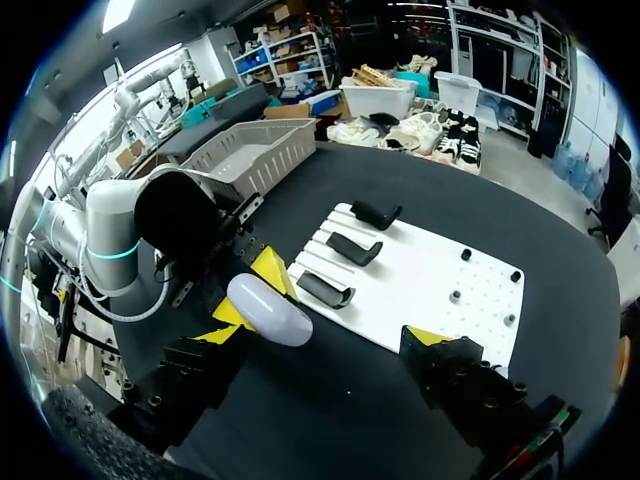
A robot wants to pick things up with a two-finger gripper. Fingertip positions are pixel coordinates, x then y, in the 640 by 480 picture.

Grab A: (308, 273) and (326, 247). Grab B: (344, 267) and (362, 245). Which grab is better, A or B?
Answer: B

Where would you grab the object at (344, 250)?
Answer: [[346, 269], [362, 242]]

